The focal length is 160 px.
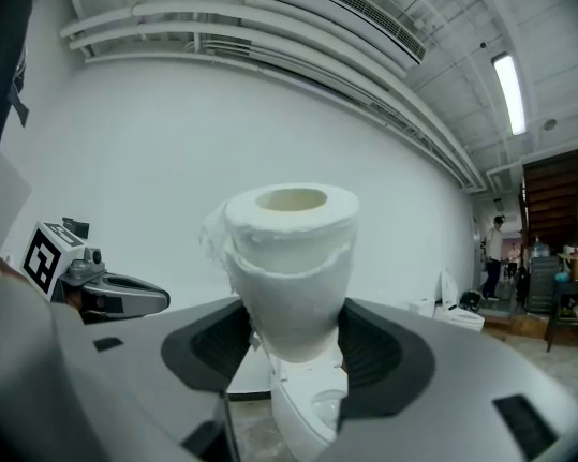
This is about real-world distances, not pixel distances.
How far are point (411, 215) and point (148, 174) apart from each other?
229.9 centimetres

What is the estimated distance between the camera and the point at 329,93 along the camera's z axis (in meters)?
1.11

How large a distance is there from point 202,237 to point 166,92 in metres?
1.11

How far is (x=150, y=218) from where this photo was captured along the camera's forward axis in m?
0.77

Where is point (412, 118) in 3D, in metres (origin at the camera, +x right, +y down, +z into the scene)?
(1.226, -1.109, 1.139)

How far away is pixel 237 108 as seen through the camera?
959 mm

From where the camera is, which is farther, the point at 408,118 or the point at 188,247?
the point at 408,118

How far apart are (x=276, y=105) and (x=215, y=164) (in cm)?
69.1

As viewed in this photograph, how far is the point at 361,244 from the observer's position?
1.24m

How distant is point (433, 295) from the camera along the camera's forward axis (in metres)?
1.62

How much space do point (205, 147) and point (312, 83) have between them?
42.17 inches

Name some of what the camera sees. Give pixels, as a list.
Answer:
- new roll (293, 249)

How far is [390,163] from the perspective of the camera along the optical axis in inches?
56.39

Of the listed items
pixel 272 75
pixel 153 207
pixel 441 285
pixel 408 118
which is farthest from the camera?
pixel 441 285

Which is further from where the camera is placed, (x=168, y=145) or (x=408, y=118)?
(x=408, y=118)

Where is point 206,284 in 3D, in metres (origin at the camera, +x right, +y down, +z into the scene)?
(-0.476, 0.313, 0.867)

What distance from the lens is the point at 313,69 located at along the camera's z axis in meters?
0.95

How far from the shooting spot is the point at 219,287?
0.89 meters
